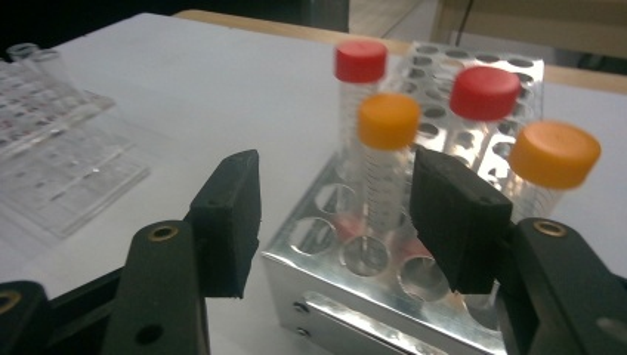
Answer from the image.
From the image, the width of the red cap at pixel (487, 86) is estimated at twenty millimetres.
